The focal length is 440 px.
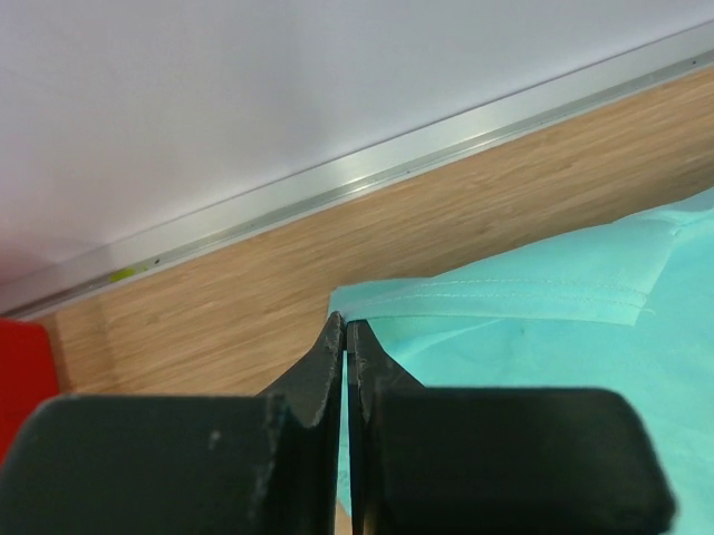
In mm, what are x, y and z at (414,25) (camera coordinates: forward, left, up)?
(222, -29, 125)

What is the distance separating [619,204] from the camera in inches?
11.26

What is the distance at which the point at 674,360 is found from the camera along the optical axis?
24.7 centimetres

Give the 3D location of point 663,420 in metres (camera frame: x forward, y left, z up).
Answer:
(0.248, -0.175, -0.086)

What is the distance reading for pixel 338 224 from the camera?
0.985ft

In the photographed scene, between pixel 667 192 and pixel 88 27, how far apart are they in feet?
1.08

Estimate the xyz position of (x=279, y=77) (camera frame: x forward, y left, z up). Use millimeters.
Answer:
(224, 40, 99)

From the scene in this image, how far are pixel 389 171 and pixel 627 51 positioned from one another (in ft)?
0.63

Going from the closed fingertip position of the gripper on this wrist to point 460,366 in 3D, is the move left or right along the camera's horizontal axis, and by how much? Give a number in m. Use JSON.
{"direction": "right", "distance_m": 0.063}

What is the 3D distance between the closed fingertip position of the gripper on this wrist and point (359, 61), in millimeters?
155

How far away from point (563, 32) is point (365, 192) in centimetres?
16.1

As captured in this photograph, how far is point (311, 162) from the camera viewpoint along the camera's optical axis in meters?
0.32

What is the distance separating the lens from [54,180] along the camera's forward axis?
9.37 inches

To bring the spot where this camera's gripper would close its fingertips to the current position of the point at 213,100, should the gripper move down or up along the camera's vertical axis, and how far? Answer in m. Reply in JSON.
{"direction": "up", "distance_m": 0.105}

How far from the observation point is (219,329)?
0.29m

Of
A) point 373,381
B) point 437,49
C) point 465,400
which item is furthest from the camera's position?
point 437,49

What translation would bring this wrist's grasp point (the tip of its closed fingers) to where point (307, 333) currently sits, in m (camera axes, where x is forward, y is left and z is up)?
(0.139, 0.030, -0.024)

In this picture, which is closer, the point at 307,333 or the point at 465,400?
the point at 465,400

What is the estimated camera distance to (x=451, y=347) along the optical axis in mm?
259

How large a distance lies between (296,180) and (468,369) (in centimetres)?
17.9

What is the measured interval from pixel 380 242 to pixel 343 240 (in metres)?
0.03

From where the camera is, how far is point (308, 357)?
0.10 meters

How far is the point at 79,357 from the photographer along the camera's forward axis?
0.980 ft

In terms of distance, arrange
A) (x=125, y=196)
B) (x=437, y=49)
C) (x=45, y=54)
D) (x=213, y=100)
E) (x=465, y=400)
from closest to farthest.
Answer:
(x=465, y=400) < (x=45, y=54) < (x=213, y=100) < (x=437, y=49) < (x=125, y=196)

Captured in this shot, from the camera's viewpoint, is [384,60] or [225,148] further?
[225,148]

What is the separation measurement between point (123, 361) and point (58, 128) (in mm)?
159

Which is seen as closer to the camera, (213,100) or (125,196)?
(213,100)
